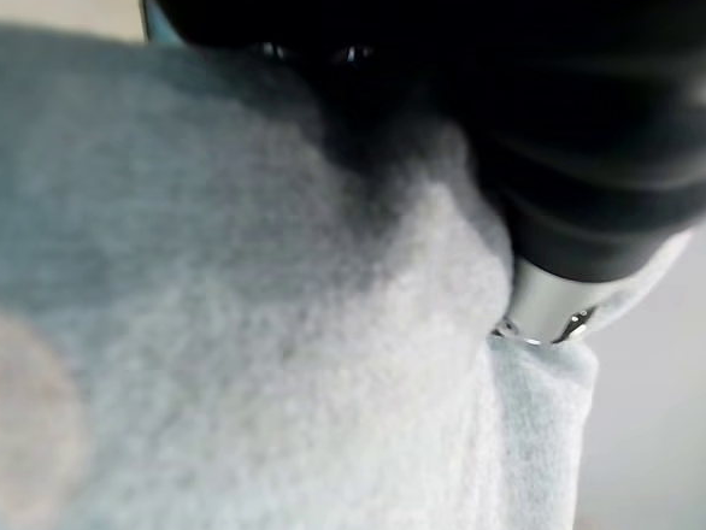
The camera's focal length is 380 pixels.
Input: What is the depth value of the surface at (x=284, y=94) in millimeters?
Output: 71 millimetres.
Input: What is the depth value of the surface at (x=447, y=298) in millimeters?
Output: 76 millimetres.
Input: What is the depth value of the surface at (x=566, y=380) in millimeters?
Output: 116 millimetres.
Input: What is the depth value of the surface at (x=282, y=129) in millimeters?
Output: 68 millimetres.
